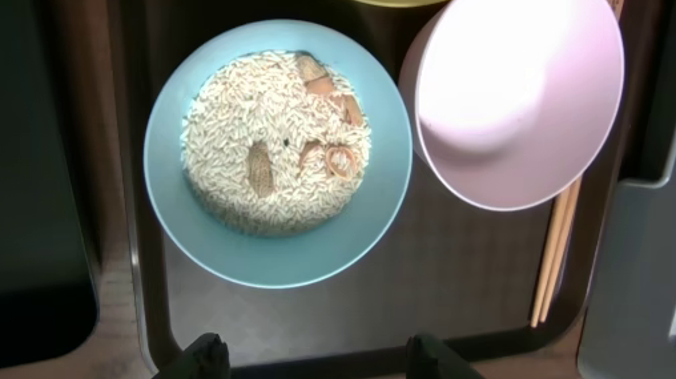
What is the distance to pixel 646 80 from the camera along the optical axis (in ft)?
0.96

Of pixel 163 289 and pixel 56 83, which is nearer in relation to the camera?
pixel 56 83

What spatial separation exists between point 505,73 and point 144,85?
0.645 feet

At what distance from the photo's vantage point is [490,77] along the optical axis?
0.26 metres

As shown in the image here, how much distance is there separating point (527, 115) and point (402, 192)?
10.7cm

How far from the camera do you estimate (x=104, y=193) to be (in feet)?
0.70

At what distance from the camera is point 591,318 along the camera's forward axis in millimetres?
330

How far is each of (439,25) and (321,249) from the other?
119 millimetres

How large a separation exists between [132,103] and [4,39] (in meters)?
0.06

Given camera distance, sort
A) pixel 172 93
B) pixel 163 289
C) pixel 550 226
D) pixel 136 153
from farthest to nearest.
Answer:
pixel 550 226 → pixel 163 289 → pixel 136 153 → pixel 172 93

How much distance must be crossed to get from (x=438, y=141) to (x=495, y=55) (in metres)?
0.06

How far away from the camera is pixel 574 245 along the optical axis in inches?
12.18

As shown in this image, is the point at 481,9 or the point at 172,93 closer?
the point at 172,93

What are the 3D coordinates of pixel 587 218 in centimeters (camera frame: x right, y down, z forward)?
(17.1, 2.0, 30.5)

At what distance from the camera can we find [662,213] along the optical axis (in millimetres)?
282

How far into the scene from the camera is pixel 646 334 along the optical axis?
0.29 metres

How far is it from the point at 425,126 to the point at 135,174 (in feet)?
0.53

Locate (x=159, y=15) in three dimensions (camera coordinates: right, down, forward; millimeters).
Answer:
(-85, -83, 202)

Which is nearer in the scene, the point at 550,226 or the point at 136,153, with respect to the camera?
the point at 136,153

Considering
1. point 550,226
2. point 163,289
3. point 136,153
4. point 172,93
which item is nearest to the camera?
point 172,93

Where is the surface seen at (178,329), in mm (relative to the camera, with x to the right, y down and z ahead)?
(-92, 81, 242)

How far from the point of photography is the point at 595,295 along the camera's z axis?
1.070 feet

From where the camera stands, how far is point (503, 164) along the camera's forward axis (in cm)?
26.0
